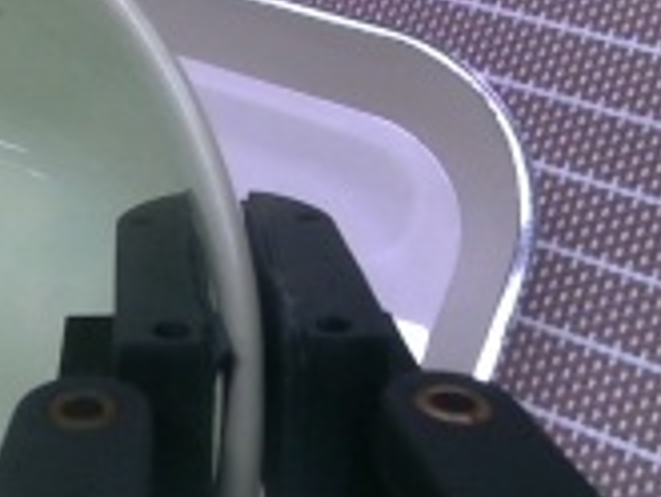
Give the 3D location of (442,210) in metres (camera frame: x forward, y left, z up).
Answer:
(0.151, -0.018, 0.006)

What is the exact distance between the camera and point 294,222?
0.100 m

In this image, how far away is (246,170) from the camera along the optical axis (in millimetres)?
156

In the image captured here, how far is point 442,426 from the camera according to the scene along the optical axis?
0.238 ft

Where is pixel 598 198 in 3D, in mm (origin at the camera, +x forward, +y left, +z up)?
(155, -43, 8)

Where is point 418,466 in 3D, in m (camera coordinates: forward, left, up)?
(0.068, -0.006, -0.016)

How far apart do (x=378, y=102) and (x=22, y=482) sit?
10.7 cm

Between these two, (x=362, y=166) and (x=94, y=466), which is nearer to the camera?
(x=94, y=466)

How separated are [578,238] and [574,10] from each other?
4.2 centimetres

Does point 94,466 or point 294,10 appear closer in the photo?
point 94,466

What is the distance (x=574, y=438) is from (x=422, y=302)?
0.099 ft

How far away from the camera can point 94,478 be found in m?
0.062

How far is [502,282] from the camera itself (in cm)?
13.8

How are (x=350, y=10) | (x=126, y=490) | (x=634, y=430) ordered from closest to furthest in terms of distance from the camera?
(x=126, y=490) < (x=634, y=430) < (x=350, y=10)

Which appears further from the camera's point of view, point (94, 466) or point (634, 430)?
point (634, 430)

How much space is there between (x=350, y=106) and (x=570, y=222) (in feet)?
0.134

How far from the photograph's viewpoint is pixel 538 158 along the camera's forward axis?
15.7cm

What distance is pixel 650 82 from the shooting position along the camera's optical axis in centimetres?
16.0

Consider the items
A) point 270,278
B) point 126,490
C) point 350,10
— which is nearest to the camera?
point 126,490

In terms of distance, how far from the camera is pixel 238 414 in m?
0.082

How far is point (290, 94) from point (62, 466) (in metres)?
0.106

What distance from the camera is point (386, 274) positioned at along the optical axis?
15.0 cm

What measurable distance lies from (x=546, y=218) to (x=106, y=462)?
0.106m
